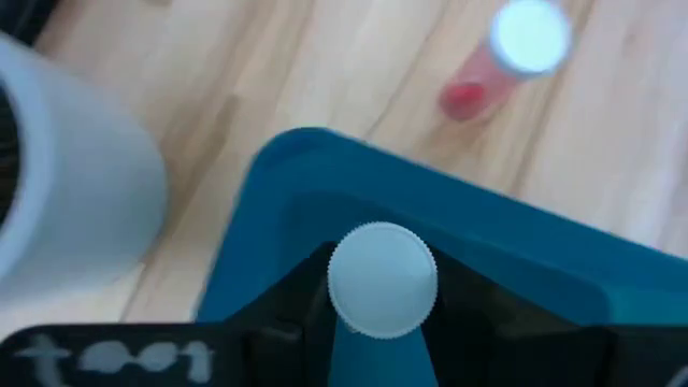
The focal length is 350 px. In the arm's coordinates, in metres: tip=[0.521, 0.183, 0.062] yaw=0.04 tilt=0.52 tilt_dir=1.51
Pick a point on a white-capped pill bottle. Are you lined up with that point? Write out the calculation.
White-capped pill bottle: at (382, 281)
Going straight down, the gripper lands at: (379, 257)
Gap right in the picture ≈ -0.004 m
Gap up in the picture ≈ -0.005 m
Picture right, in the arm's axes = (cos(yaw), sin(yaw)) = (cos(0.04), sin(0.04)) = (0.999, 0.040)
Picture up, in the arm's axes = (-sin(yaw), cos(yaw)) = (-0.040, 0.999)
Move = gap right · picture right + gap up · picture up = -0.004 · (0.999, 0.040) + (-0.005) · (-0.040, 0.999) = (-0.004, -0.005) m
Target = tip + move = (0.521, 0.183) + (-0.004, -0.005) = (0.517, 0.178) m
Distance to move = √((-0.004)² + (-0.005)²) = 0.006 m
Lined up (within 0.02 m)? 0.006 < 0.02, so yes
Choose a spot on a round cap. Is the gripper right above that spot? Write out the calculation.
Round cap: at (382, 253)
Going straight down, the gripper lands at: (379, 257)
Gap right in the picture ≈ -0.004 m
Gap up in the picture ≈ 0.001 m
Picture right, in the arm's axes = (cos(yaw), sin(yaw)) = (cos(0.04), sin(0.04)) = (0.999, 0.040)
Picture up, in the arm's axes = (-sin(yaw), cos(yaw)) = (-0.040, 0.999)
Move = gap right · picture right + gap up · picture up = -0.004 · (0.999, 0.040) + 0.001 · (-0.040, 0.999) = (-0.004, 0.001) m
Target = tip + move = (0.521, 0.183) + (-0.004, 0.001) = (0.517, 0.184) m
Distance to move = √((-0.004)² + 0.001²) = 0.004 m
Lined up (within 0.02 m)? 0.004 < 0.02, so yes
